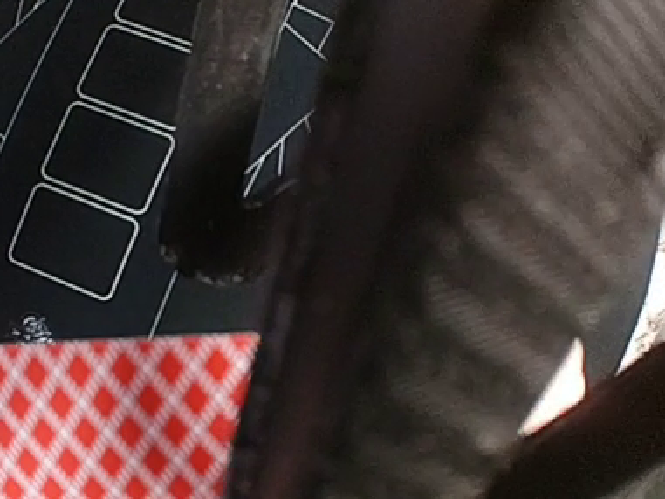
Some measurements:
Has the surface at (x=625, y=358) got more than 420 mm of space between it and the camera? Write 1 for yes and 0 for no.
0
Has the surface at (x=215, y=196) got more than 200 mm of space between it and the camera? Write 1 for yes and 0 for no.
0
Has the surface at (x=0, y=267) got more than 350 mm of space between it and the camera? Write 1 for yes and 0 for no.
0
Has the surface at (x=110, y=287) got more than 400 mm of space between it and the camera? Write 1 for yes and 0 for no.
0
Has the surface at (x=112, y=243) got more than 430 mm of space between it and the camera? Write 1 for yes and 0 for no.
0
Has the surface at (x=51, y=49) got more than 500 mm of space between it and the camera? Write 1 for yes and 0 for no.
0
